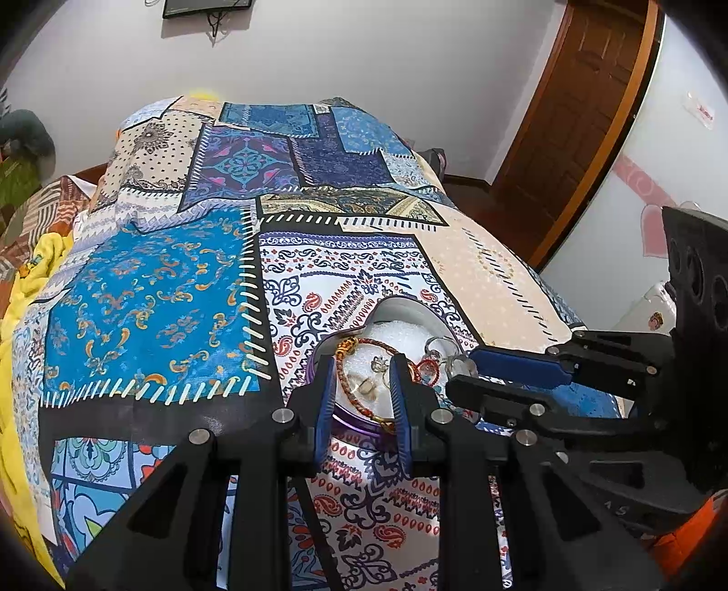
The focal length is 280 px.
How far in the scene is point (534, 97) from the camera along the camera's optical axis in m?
1.377

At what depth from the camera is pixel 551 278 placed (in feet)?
3.603

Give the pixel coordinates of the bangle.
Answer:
(345, 348)

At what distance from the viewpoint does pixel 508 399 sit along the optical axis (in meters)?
0.105

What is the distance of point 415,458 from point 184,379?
0.150 meters

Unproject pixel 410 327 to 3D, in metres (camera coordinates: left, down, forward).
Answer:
(-0.031, 0.023, 0.187)

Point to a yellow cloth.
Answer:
[27,281]

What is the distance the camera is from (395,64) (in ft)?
3.664

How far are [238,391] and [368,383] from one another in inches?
3.15

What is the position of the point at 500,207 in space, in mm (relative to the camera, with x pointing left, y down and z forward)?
(-1062, -667, 1937)

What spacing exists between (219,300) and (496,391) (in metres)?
0.193

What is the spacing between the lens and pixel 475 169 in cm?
195.8

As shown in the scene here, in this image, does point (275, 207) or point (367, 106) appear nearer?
point (275, 207)

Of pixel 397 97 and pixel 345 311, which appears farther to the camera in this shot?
pixel 397 97

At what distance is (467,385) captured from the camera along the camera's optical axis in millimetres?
118

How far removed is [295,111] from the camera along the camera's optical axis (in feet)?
2.120

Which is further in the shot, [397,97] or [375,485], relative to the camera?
[397,97]

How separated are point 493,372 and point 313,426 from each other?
0.337ft

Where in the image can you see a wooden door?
[578,117]

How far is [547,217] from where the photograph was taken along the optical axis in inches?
60.20
